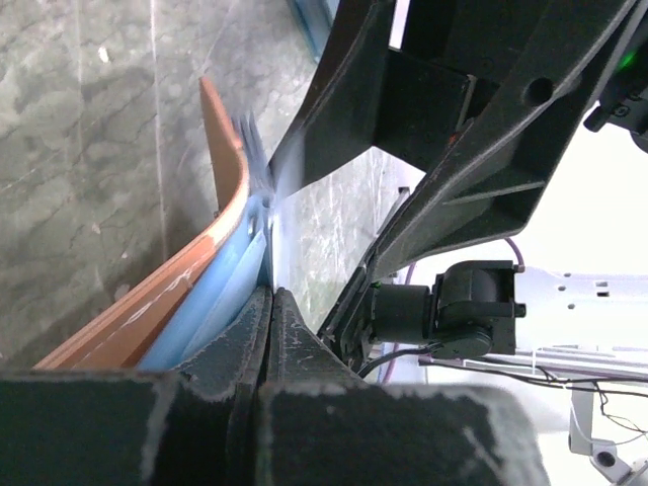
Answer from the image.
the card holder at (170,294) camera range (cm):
10.6
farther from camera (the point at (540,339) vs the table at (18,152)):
point at (540,339)
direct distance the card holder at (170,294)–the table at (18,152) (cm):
7.9
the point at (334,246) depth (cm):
40.2
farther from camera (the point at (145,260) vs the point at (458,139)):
point at (145,260)
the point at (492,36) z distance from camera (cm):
17.4
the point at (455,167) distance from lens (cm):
15.0
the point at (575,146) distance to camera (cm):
60.0
